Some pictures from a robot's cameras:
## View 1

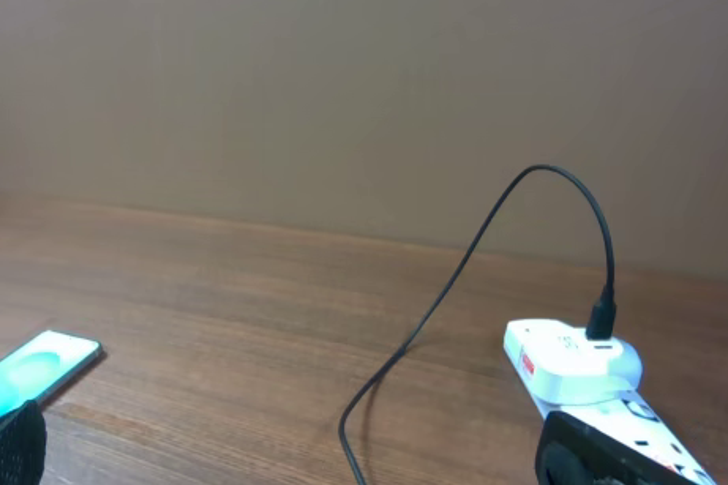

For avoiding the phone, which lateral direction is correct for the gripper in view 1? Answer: Right
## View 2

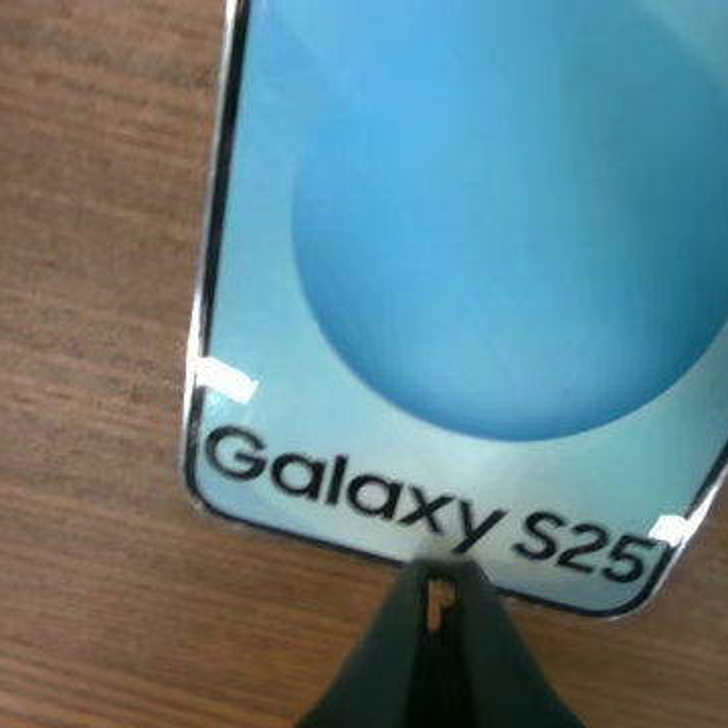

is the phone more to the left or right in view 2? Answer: Right
